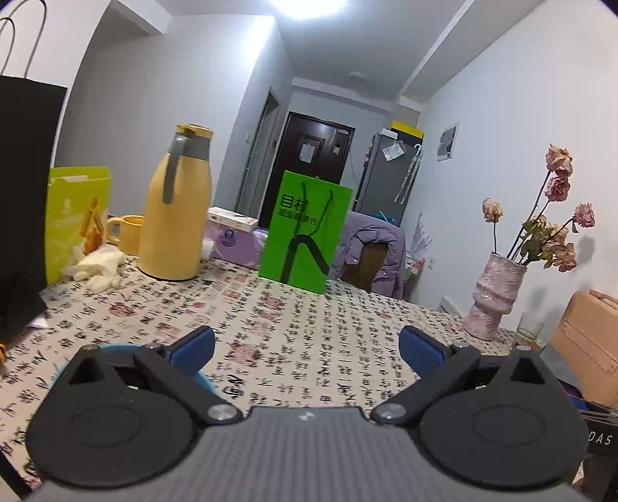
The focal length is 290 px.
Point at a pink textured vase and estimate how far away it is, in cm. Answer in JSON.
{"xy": [494, 295], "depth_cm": 68.7}
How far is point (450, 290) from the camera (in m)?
1.691
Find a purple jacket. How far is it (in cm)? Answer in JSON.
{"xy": [361, 229], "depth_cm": 142.7}
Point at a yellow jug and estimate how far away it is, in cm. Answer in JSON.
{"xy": [179, 192], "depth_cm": 50.7}
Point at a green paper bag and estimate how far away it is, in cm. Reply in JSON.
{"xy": [309, 211], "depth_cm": 70.6}
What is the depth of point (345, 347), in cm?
51.5
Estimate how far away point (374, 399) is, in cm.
38.5
